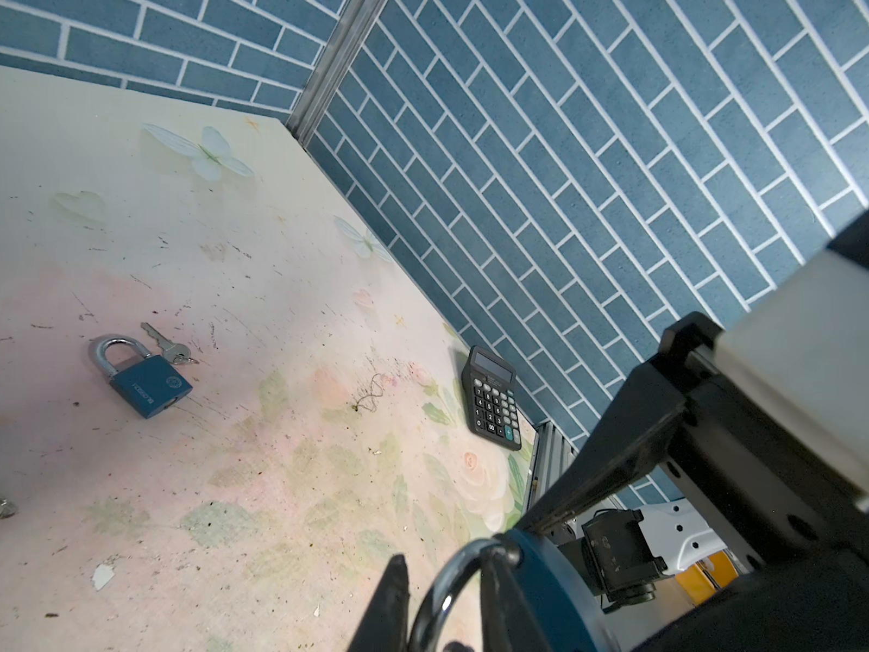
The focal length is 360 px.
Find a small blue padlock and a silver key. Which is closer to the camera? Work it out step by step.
Small blue padlock: pixel (150, 383), depth ≈ 27.2 cm
Silver key: pixel (176, 351), depth ≈ 31.0 cm
Compare the depths: 27.2 < 31.0
Closer: small blue padlock
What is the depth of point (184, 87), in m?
0.485
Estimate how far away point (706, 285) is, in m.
0.581
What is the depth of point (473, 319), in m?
0.742
